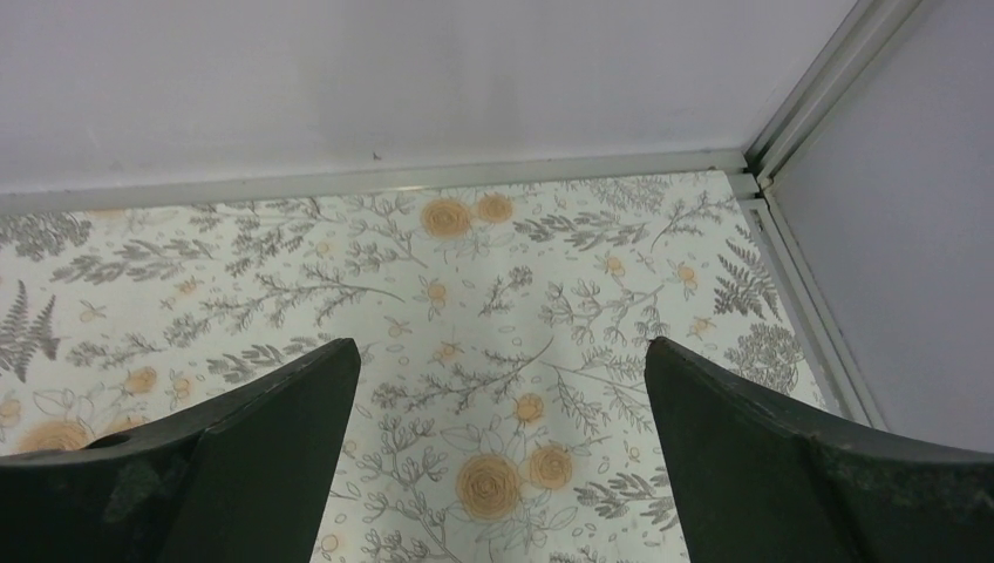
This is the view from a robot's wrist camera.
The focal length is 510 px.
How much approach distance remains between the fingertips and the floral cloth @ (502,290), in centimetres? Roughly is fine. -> 16 cm
